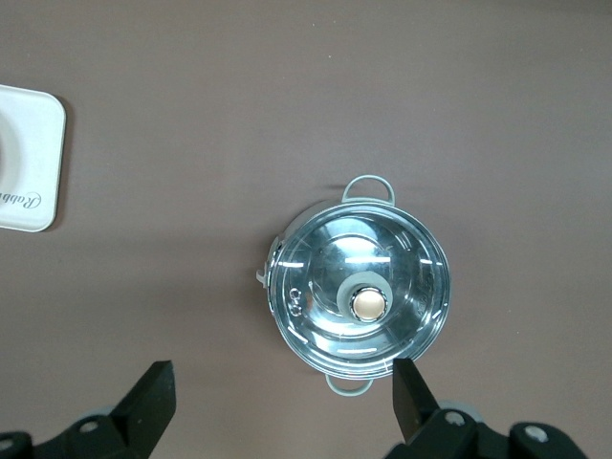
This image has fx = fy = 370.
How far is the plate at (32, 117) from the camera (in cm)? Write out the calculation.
Real size: about 22.0 cm
Edges: (32, 91), (32, 231)
Size in pixels = 231 - 91 = 140 px
Depth = focal length * real size / size in pixels = 370 * 22.0 / 140 = 58.1 cm
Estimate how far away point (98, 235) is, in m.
0.601
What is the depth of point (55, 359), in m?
0.618
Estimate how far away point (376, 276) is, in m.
0.453
